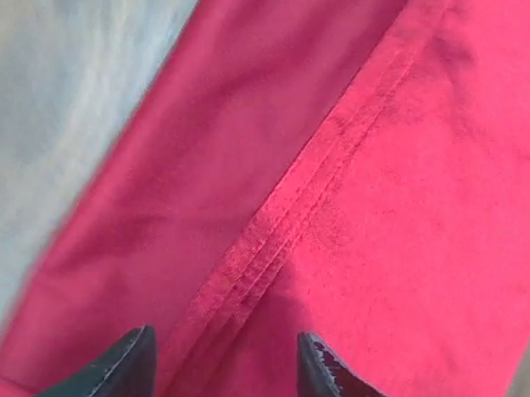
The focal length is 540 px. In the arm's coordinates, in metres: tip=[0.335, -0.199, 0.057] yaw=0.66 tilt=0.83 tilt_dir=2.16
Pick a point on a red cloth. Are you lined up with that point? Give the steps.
Red cloth: pixel (371, 146)
Going straight down, the gripper lands at: (219, 323)
Error right in the image ≈ 0.054 m
Error up in the image ≈ 0.063 m
Image right, in the arm's axes = (cos(yaw), sin(yaw)) = (cos(0.66), sin(0.66)) = (0.790, 0.613)
Image up, in the arm's axes = (-sin(yaw), cos(yaw)) = (-0.613, 0.790)
Move = error right × image right + error up × image up = 0.054 × (0.790, 0.613) + 0.063 × (-0.613, 0.790) = (0.004, 0.083) m
New position = tip + move = (0.335, -0.199) + (0.004, 0.083) = (0.339, -0.116) m
Length of the move = √(0.004² + 0.083²) = 0.083 m
Lined up (within 0.02 m)? 0.083 ≥ 0.02, so no
